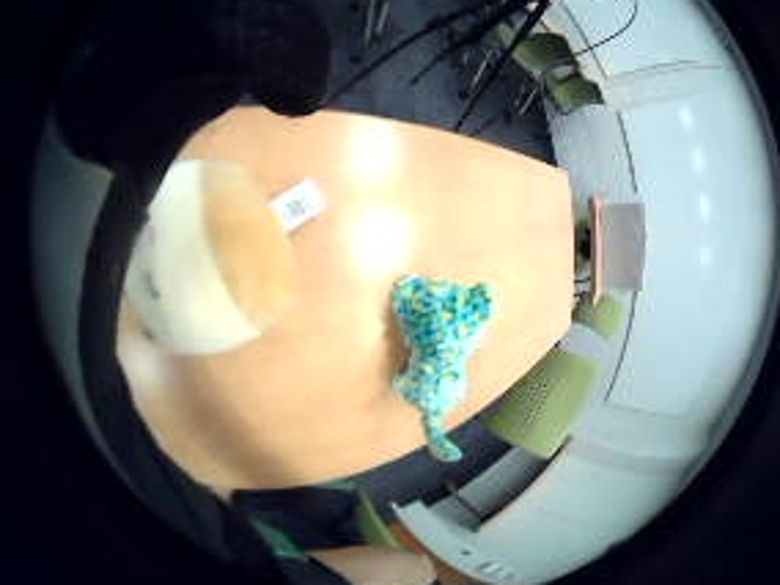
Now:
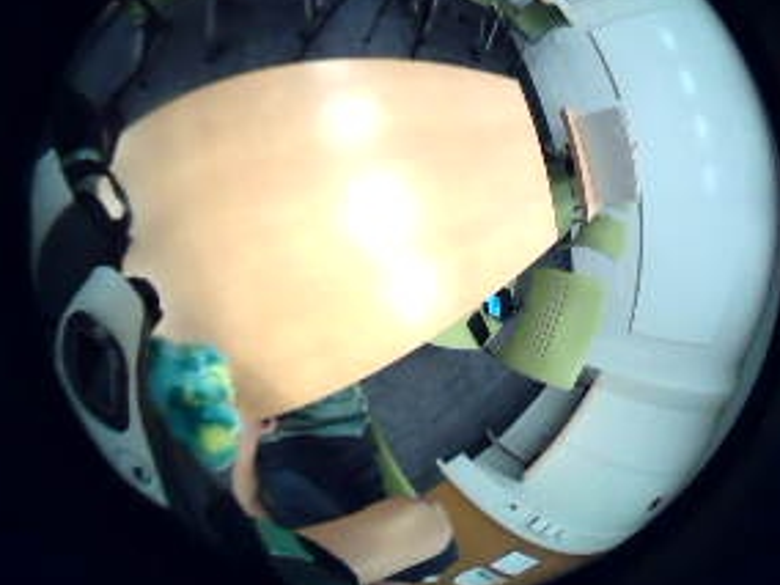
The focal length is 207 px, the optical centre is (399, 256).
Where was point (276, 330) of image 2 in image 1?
[325, 433]
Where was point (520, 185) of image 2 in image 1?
[553, 287]
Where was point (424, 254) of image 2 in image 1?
[472, 361]
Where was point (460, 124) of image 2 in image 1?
[526, 233]
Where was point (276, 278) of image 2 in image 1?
[338, 391]
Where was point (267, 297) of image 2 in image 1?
[325, 407]
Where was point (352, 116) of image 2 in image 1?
[448, 222]
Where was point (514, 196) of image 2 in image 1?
[547, 298]
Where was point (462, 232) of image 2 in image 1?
[505, 338]
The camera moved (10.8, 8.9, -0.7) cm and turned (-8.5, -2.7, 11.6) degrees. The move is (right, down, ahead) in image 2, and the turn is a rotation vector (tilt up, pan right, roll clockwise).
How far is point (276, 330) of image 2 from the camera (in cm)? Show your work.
Match in image 1: (325, 433)
Lens distortion: too large to triangulate
Estimated depth ≈ 20.8 cm
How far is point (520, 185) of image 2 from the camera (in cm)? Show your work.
Match in image 1: (553, 287)
Lens distortion: too large to triangulate
Estimated depth ≈ 38.5 cm
